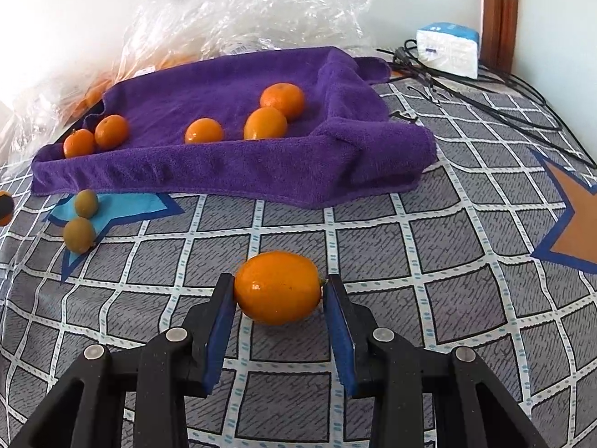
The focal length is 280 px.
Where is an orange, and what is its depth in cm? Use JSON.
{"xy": [275, 285], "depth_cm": 10.3}
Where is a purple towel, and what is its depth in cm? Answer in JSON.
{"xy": [343, 151], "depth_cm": 15.1}
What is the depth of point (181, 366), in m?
0.067
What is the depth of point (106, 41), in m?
0.421
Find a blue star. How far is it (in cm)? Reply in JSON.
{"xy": [118, 209], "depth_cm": 20.2}
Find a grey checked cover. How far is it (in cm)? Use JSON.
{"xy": [439, 261], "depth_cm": 12.7}
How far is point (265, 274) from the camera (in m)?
0.106
